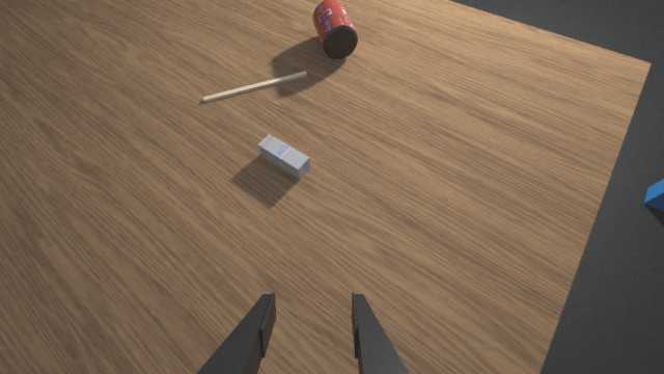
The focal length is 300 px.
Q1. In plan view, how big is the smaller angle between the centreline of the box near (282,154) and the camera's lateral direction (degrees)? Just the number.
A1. 36

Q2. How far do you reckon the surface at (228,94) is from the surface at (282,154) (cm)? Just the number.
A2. 21.7

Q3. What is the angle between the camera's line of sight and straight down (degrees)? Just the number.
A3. 31

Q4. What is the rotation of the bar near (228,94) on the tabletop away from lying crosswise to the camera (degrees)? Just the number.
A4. 19

